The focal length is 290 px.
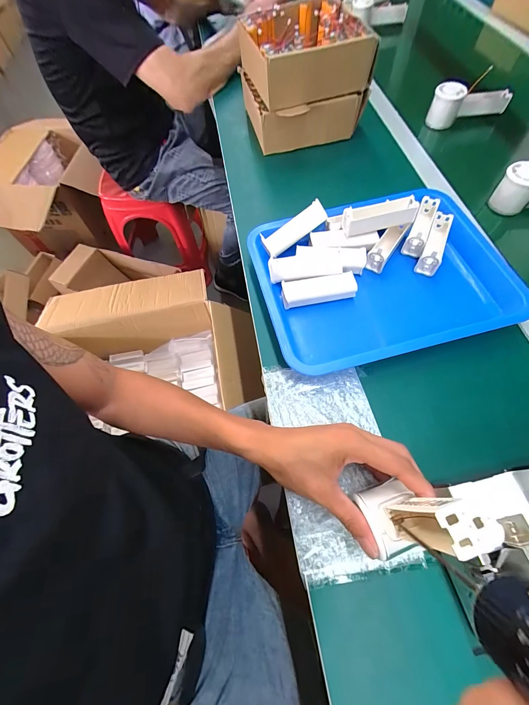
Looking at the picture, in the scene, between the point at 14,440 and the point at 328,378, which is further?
the point at 328,378

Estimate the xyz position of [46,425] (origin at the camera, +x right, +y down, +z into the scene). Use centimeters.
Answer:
(-16.5, 5.6, 22.4)

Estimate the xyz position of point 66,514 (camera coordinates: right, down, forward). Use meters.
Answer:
(-0.148, 0.121, 0.221)

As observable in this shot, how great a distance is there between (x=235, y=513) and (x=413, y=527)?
0.324 m

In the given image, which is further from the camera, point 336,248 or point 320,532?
point 336,248

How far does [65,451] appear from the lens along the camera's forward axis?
0.235 meters

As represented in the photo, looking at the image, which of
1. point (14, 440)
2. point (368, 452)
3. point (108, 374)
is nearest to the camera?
point (14, 440)

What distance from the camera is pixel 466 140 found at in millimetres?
700

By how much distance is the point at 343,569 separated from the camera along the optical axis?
288mm

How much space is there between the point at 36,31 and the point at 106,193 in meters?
0.401

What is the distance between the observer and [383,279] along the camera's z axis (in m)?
0.472

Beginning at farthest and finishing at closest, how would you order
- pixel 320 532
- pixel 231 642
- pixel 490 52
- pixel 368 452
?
pixel 490 52, pixel 231 642, pixel 320 532, pixel 368 452

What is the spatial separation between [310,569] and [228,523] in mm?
199

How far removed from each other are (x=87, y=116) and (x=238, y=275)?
66.3 cm

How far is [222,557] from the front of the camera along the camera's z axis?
43.2 centimetres

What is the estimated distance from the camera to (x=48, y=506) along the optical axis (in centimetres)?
21.0

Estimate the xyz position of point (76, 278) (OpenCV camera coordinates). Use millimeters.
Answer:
(-802, -313, 1255)

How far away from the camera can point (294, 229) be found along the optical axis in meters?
0.433

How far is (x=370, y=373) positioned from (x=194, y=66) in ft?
2.786

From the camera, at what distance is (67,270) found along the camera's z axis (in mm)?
1235

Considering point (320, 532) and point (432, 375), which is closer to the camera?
point (320, 532)

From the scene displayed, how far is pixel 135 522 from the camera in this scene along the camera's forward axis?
0.294 metres

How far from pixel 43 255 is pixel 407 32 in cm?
186.1
